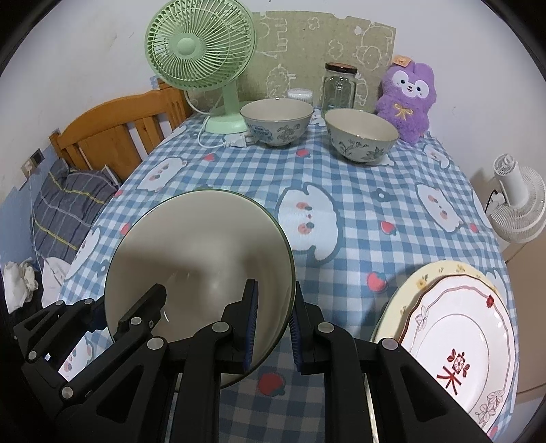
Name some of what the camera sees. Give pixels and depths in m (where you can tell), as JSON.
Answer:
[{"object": "pale yellow flowered plate", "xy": [409, 290], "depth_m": 0.146}, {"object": "white scalloped plate", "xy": [457, 344]}, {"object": "small white fan", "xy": [515, 201]}]

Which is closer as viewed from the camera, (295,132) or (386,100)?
(295,132)

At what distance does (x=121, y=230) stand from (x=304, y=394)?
0.312 metres

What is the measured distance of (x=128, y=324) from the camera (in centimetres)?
9.2

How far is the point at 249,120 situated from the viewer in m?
0.292

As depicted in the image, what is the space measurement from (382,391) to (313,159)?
32.7cm

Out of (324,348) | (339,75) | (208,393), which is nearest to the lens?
(208,393)

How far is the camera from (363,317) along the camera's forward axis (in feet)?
0.579

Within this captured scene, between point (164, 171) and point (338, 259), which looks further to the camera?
point (164, 171)

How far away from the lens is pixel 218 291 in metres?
0.163

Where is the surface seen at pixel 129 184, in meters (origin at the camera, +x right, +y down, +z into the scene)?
(-0.271, -0.095, 0.326)

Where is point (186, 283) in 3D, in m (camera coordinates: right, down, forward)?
(-0.071, 0.041, 0.162)

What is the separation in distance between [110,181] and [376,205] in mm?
1004

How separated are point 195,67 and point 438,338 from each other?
0.499 metres

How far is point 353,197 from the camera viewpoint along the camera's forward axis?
27.1 centimetres

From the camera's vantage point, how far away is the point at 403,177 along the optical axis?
29.7cm

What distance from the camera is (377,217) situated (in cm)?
24.9

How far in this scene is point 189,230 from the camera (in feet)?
0.507
